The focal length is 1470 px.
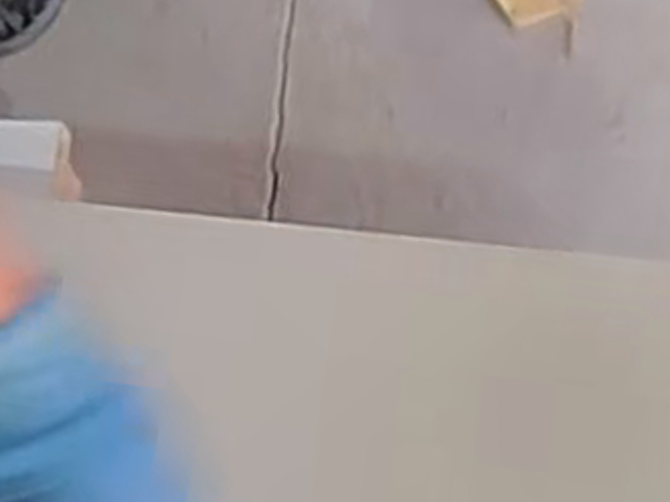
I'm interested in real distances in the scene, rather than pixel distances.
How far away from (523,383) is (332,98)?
0.207 meters

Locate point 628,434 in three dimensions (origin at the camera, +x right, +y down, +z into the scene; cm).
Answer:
(10.3, 6.4, 51.6)

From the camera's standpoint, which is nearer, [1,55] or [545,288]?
[545,288]

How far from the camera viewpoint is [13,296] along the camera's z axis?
47.0 centimetres

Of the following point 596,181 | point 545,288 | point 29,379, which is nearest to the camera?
point 29,379

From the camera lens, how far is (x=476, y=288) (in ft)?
1.739

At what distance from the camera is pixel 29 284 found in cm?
47.1

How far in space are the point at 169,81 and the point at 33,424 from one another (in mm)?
257

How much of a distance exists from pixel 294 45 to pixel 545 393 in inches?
9.51

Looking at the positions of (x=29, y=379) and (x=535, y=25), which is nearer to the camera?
(x=29, y=379)

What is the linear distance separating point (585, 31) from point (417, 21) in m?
0.079

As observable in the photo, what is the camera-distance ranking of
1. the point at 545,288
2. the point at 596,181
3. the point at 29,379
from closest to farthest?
the point at 29,379 < the point at 545,288 < the point at 596,181

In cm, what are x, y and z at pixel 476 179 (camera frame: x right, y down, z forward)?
(6.4, -3.2, 66.0)

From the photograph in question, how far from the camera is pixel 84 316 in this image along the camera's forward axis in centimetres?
47.6

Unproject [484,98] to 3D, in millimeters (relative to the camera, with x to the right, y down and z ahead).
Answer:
(69, -71, 675)

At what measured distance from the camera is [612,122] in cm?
66.8

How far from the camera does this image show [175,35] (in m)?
0.696

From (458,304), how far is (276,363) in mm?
69

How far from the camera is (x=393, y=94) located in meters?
0.679

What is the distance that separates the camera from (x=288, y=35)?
2.272 feet

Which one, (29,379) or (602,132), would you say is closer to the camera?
(29,379)

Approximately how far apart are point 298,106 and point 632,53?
0.516ft

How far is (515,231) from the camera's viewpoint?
64.9cm
